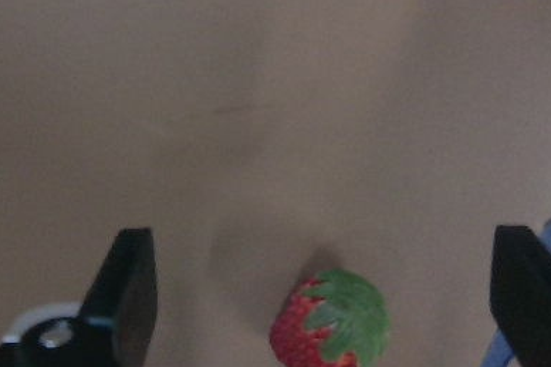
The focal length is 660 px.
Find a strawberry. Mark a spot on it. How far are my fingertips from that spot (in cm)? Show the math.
Where the fingertips would meet: at (323, 258), depth ~ 15.9 cm
Strawberry: at (328, 333), depth ~ 18.5 cm
Forward = object depth - fingertip depth = 18.5 - 15.9 = 2.6 cm
Right of the fingertips ~ 0.3 cm
Down from the fingertips ~ 2.7 cm
Straight-line distance = sqrt(forward**2 + right**2 + down**2) = sqrt(2.6**2 + 0.3**2 + 2.7**2) = 3.8 cm
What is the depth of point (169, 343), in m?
0.205
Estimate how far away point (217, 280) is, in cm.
20.1
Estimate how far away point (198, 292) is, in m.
0.201
